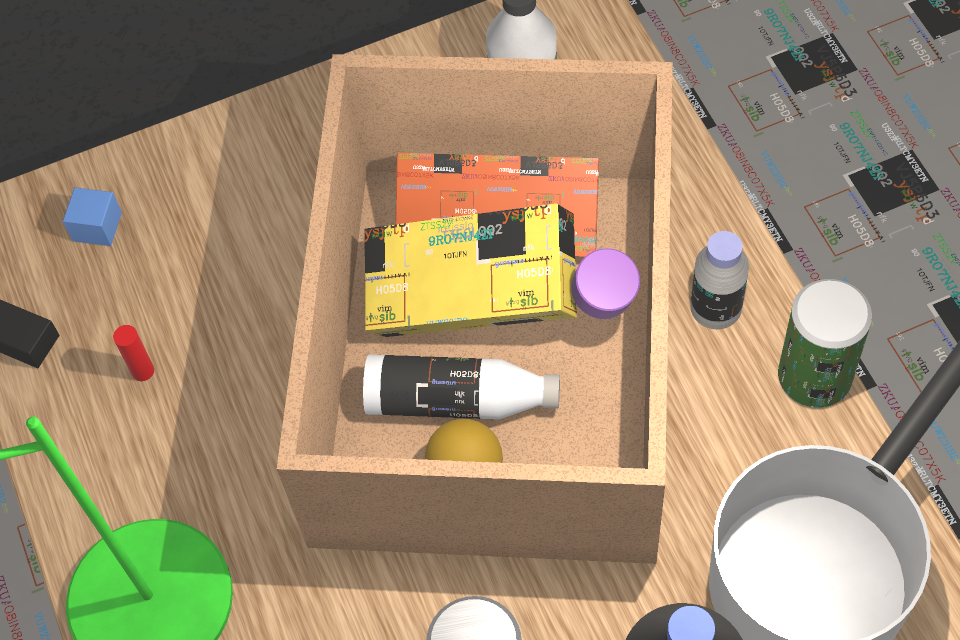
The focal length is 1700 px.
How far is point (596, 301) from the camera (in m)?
1.441
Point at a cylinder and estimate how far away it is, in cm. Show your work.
Position in the image: (605, 283)
Opposite edges: (589, 315), (621, 252)
Apparent size = √((621 − 589)² + (315 − 252)²) = 71 px
Physical size ≈ 6.1 cm
Depth = focal length × physical size / apparent size = 1700 × 6.1 / 71 = 146.1 cm
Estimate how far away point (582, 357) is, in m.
1.541
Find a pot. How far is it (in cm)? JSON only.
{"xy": [827, 536], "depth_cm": 144.6}
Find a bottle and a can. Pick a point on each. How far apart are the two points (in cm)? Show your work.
Bottle: pixel (719, 281), depth ≈ 148.1 cm
Can: pixel (824, 342), depth ≈ 140.4 cm
Difference across the image ≈ 9.2 cm
Depth difference = 148.1 − 140.4 = 7.7 cm
Total distance = √(difference across the image² + depth difference²) = √(9.2² + 7.7²) = 12.0 cm
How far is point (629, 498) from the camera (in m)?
1.325
